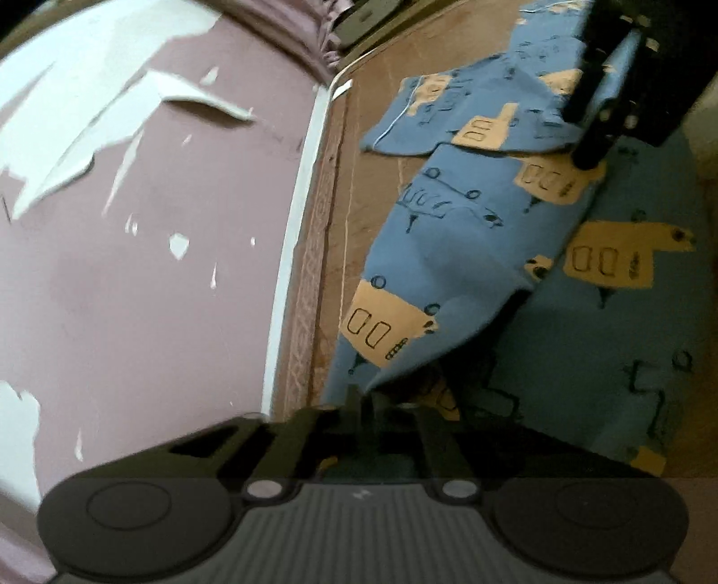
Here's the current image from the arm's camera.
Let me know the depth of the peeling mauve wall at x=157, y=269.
Roughly 0.283m.
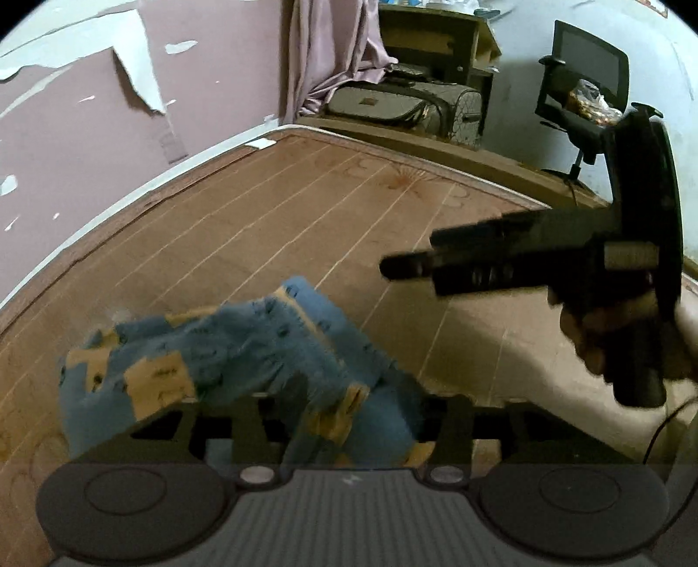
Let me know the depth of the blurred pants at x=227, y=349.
Roughly 0.185m.
